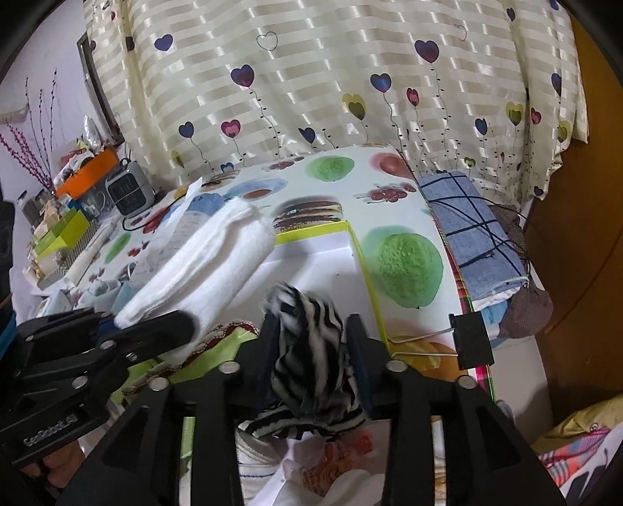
<question>Is pixel (231,246) nearer than 5 centimetres to the camera or not?</question>
<answer>No</answer>
<question>How far back from the lens is pixel (387,387)? In cm, please. Digits only.</question>
<answer>7.1</answer>
<question>Now determine: pixel (196,214) or pixel (444,343), which is farther from the camera?</question>
<answer>pixel (196,214)</answer>
<question>How far off is pixel (268,178) from whoever took this picture? In cm, please. Digits only.</question>
<answer>41.6</answer>
<question>distance camera pixel (322,75)
In cm, please. Digits only.</question>
<answer>43.0</answer>
<question>Determine whether pixel (155,150) is located at a distance greater than 100 centimetres from the camera.</question>
<answer>No</answer>
<question>So how far is pixel (387,387) from pixel (322,75)? In cm, please. Digits only.</question>
<answer>59.3</answer>
<question>Checking: how far is pixel (231,246) from pixel (268,178)? In cm, please. Digits only.</question>
<answer>33.1</answer>
